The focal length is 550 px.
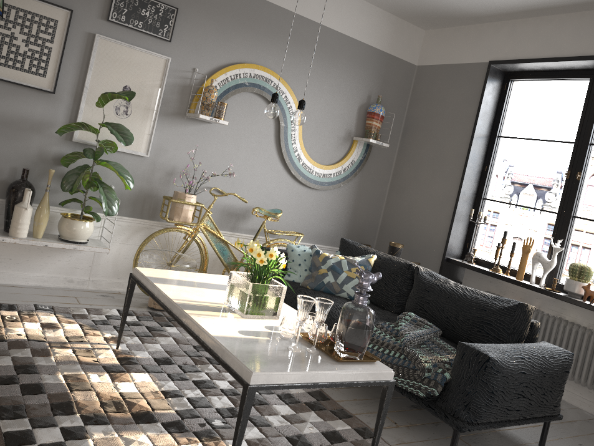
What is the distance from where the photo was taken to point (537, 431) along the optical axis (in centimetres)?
352

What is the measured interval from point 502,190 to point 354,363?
41.1 meters

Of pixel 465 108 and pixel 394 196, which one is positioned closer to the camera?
pixel 465 108

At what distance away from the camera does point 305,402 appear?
3.09 meters

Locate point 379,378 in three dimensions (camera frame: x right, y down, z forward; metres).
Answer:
(0.35, 0.65, 2.36)

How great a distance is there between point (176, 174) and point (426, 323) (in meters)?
2.33

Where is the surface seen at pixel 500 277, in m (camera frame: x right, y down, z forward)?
(1.69, 0.45, 4.58)

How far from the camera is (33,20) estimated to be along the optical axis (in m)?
3.73

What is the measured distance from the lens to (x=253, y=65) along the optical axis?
466 centimetres

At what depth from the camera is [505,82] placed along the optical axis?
16.4ft

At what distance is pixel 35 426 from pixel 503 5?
4.44 m

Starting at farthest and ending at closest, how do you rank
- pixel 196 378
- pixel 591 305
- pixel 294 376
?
pixel 591 305
pixel 196 378
pixel 294 376

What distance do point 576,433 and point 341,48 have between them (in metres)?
3.64

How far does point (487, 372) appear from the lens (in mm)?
2744

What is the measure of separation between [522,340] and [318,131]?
2.70 meters

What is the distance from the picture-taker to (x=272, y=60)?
4783 mm

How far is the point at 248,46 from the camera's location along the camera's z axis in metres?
4.63

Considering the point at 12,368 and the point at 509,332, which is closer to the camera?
the point at 12,368

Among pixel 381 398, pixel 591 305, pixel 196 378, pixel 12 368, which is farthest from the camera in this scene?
pixel 591 305

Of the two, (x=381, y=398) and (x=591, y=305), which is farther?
(x=591, y=305)

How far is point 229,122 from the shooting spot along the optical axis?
4.68 m

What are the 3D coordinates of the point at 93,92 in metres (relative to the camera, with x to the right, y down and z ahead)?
(-1.50, -0.96, 4.03)

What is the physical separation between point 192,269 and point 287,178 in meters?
1.41
